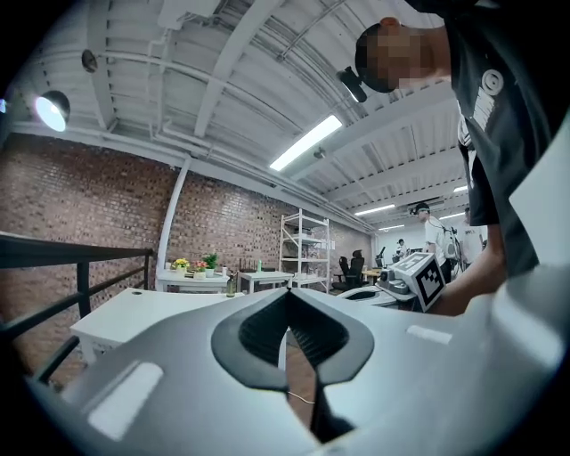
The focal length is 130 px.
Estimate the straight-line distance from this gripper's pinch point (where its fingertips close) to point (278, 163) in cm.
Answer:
198.9

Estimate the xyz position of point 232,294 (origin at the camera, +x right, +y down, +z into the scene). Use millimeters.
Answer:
(-361, 445, 805)

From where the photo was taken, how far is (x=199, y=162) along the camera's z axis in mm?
1967

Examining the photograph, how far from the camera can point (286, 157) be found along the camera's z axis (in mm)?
1706

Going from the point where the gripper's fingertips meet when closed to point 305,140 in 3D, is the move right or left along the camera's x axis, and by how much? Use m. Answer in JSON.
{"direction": "right", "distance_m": 0.209}

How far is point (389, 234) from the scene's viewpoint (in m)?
4.28

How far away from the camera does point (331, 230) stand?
4.04 metres

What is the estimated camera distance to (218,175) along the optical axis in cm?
217.2

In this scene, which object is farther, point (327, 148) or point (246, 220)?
point (246, 220)

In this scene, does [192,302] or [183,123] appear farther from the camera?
[183,123]

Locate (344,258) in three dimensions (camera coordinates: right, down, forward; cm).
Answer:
(140.6, 76.2, 308.8)

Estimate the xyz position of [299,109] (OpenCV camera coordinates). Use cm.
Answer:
(17.7, -157.4, 145.9)

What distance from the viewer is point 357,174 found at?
110.25 inches

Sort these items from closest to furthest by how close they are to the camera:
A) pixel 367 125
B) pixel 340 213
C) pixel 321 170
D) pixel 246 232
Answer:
pixel 367 125 < pixel 246 232 < pixel 321 170 < pixel 340 213

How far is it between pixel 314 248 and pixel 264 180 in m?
1.94

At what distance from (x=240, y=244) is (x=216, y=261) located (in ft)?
1.59

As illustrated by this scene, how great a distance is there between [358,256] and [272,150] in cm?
270.8

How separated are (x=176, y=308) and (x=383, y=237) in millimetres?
5739

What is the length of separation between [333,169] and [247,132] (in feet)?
6.24

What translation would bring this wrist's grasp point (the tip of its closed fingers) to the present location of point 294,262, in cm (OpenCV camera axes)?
(16.7, 71.9, 281.3)

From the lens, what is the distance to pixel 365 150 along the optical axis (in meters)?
2.10

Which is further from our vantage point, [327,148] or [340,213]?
[340,213]

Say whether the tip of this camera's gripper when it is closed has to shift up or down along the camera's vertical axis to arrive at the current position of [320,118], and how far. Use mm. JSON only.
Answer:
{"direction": "up", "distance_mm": 1592}

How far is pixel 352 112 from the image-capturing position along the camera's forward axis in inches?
55.13

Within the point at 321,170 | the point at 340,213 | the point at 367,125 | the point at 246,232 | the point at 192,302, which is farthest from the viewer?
the point at 340,213

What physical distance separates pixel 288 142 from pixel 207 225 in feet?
6.18

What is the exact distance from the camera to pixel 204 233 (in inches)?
75.38
